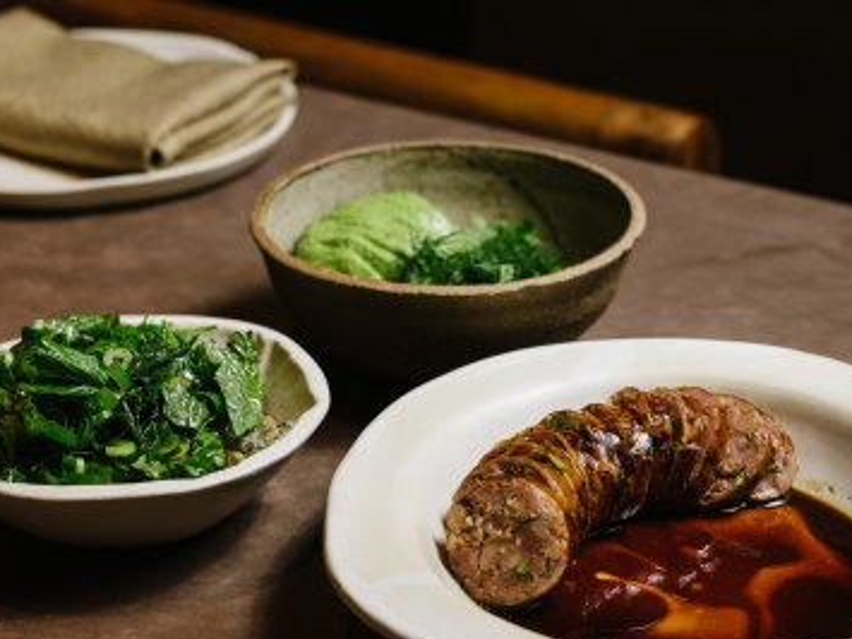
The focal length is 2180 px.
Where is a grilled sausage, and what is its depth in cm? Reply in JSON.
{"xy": [606, 481], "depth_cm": 77.2}
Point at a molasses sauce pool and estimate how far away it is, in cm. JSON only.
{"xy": [721, 582], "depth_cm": 76.9}
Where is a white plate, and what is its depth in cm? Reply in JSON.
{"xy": [838, 464], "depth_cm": 82.5}
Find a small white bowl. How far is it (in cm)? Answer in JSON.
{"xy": [126, 498], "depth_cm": 75.2}
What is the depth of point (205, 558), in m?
0.812
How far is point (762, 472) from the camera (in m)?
0.805
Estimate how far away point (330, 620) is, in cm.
78.1
